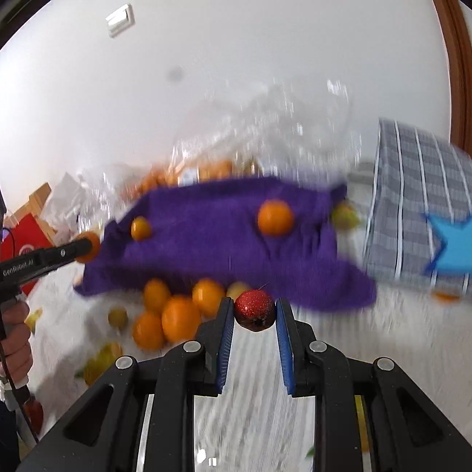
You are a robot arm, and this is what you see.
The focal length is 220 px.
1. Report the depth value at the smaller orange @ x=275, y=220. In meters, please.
0.258 meters
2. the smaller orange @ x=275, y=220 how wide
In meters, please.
0.044 meters
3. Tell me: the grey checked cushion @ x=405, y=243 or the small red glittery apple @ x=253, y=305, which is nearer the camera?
The small red glittery apple
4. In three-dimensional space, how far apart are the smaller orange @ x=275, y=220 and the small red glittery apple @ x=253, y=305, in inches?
6.3 inches
